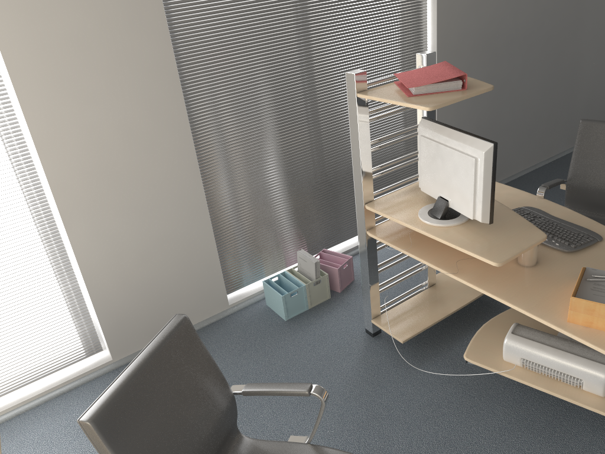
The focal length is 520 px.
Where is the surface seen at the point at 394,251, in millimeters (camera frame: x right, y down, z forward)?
(704, 188, 4016)

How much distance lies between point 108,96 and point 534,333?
93.4 inches

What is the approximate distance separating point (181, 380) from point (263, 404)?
1190 millimetres

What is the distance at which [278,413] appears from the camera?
271 cm

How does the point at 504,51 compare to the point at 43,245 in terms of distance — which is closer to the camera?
the point at 43,245

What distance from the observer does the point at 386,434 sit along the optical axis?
2521 mm

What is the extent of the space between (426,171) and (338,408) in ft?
4.22

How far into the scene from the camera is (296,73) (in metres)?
3.34

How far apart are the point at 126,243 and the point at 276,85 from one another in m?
1.33

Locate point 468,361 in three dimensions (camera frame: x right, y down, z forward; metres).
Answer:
(0.80, 0.65, 2.52)

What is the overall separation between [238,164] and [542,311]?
1.98m

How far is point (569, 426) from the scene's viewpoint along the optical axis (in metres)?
2.44

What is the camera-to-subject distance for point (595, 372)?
2.17m

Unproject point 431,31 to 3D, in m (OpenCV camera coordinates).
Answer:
(0.95, -1.44, 3.86)

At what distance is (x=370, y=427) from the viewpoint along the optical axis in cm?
257

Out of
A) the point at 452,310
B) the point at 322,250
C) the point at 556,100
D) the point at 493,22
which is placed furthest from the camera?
the point at 556,100

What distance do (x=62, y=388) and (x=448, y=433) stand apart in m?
2.15

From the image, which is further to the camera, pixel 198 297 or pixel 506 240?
pixel 198 297

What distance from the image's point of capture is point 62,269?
2.89 metres

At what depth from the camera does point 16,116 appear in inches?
102

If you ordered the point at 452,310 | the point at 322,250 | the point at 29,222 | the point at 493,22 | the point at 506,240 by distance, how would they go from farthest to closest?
1. the point at 493,22
2. the point at 322,250
3. the point at 452,310
4. the point at 29,222
5. the point at 506,240

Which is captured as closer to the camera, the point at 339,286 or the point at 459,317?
the point at 459,317

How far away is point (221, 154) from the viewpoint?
323 centimetres
